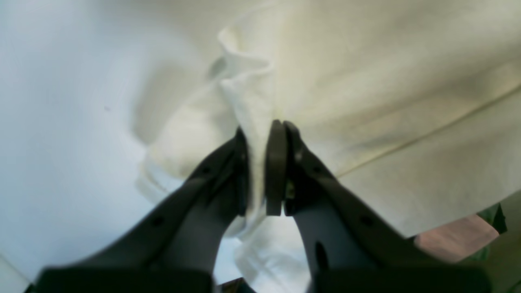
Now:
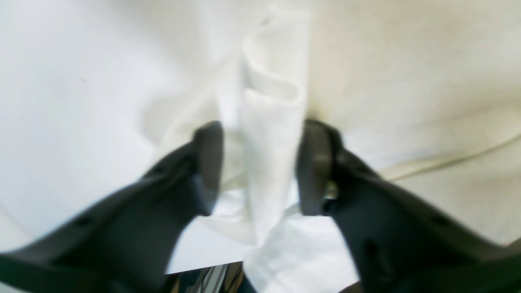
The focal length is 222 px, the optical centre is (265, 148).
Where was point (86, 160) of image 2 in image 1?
[89, 182]
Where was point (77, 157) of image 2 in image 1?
[80, 179]
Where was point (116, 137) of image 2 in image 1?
[127, 155]
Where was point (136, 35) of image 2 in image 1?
[163, 62]
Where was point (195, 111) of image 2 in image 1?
[213, 126]
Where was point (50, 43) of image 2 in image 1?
[74, 70]
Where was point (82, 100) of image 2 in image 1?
[97, 122]
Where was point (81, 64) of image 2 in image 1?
[103, 89]
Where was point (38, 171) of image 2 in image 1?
[30, 199]
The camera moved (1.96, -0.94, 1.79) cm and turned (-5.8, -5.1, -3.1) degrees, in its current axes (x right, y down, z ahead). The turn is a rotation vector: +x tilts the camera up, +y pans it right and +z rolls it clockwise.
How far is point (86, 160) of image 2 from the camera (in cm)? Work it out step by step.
Same point in image 1: (89, 182)
Lens distortion: small
With the camera's turn undone = (89, 182) rotated by (5.8, 5.1, 3.1) degrees = (119, 150)
Disparity in x = 119 - 86 = 33 px
Pixels from centre = 119 - 265 = -146 px
Depth = (focal length * move right - pixels from centre * move ahead) / disparity = (222 * 1.96 - (-146) * 1.79) / 33 = (435.12 - (-261.34)) / 33 = 696.46 / 33 = 21.1 cm
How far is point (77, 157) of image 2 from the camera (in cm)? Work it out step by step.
Same point in image 1: (80, 179)
Lens distortion: small
With the camera's turn undone = (80, 179) rotated by (5.8, 5.1, 3.1) degrees = (112, 146)
Disparity in x = 112 - 77 = 35 px
Pixels from centre = 112 - 265 = -153 px
Depth = (focal length * move right - pixels from centre * move ahead) / disparity = (222 * 1.96 - (-153) * 1.79) / 35 = (435.12 - (-273.87)) / 35 = 708.99 / 35 = 20.3 cm
